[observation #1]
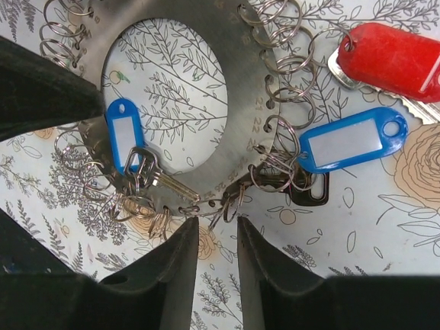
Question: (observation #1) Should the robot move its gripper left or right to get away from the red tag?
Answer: Left

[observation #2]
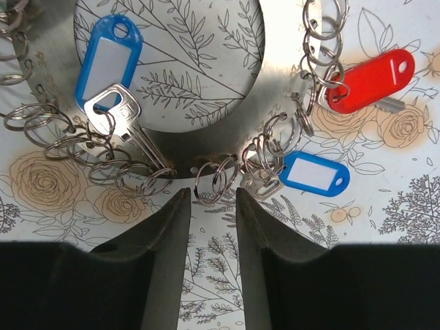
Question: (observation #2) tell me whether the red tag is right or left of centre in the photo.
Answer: Right

